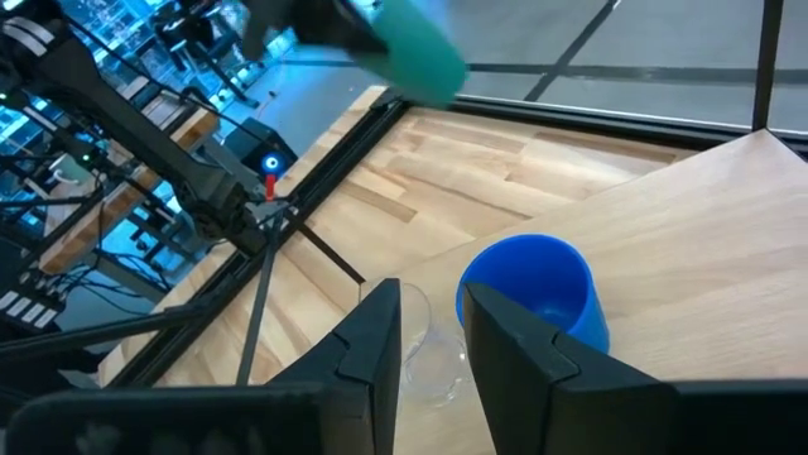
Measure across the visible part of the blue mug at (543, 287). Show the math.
Real size ≈ 8.7 cm
Opposite edges: (463, 273), (599, 298)
Size in pixels = sqrt((599 - 463)^2 + (298 - 273)^2) = 138 px
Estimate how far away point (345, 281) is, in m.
0.553
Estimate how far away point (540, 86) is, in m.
2.007
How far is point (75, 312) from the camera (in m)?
1.551
